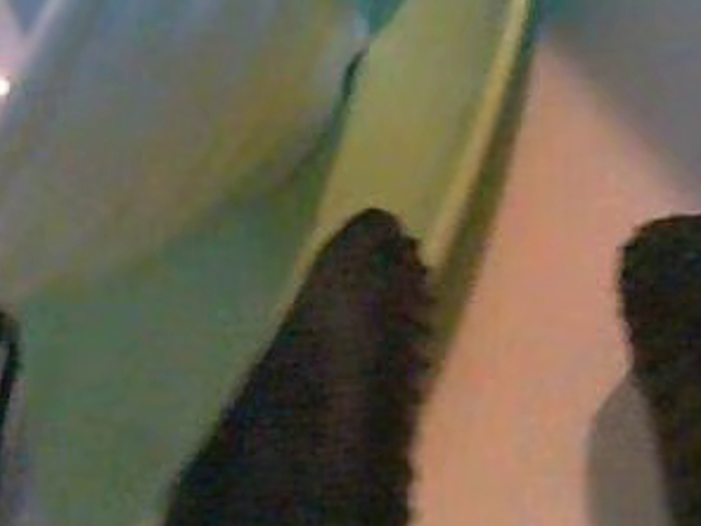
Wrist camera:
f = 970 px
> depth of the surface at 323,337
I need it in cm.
Maybe 7.9 cm.
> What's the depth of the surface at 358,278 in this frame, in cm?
Depth: 8.9 cm.
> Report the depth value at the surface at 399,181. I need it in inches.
6.3 in or so.
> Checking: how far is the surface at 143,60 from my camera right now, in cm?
About 14.1 cm.
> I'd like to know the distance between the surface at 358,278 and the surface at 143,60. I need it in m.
roughly 0.067 m
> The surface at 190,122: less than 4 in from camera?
No.
